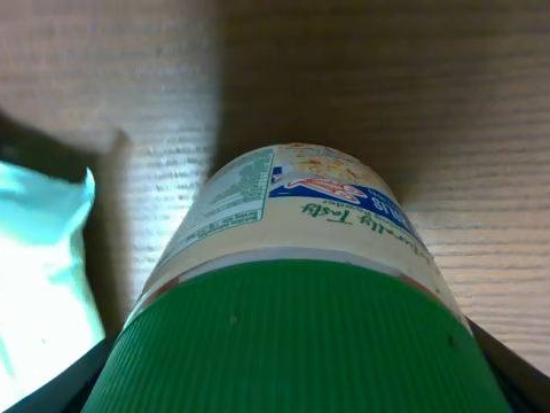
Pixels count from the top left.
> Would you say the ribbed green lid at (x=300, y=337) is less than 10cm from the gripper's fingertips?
Yes.
